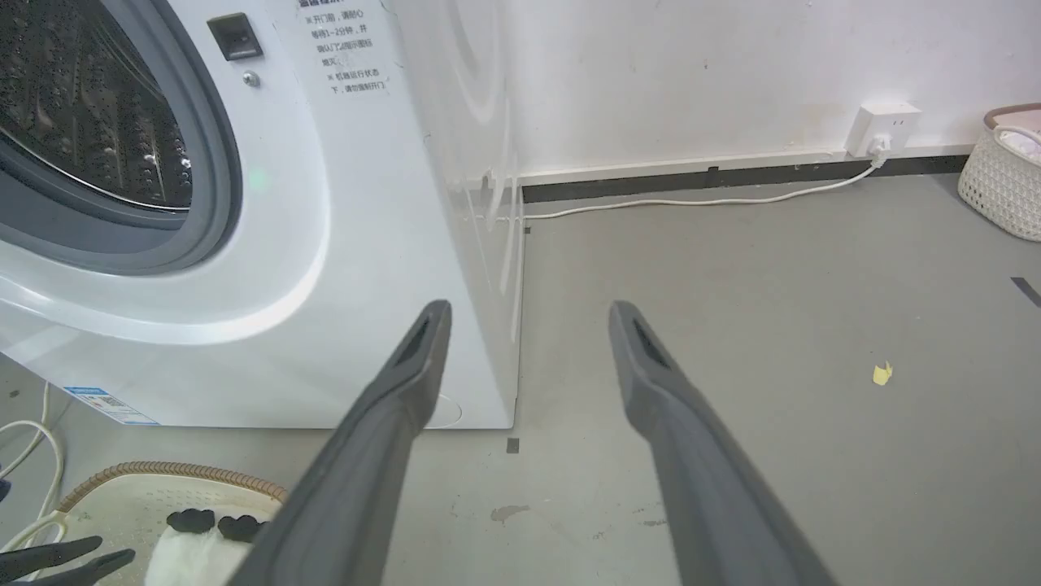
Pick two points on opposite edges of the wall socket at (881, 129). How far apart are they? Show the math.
Real size ~ 10.8 cm
Endpoints: (851, 130), (915, 128)
Size in the image = sqrt((915 - 851)**2 + (130 - 128)**2) = 64 px
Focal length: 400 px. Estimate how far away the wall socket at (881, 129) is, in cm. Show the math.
Depth = focal length * real size / size in the image = 400 * 10.8 / 64 = 67.5 cm
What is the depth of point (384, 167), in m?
0.24
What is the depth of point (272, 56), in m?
0.22
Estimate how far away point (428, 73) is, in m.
0.23
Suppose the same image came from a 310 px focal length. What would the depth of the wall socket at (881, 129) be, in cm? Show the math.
Depth = focal length * real size / size in the image = 310 * 10.8 / 64 = 52.3 cm
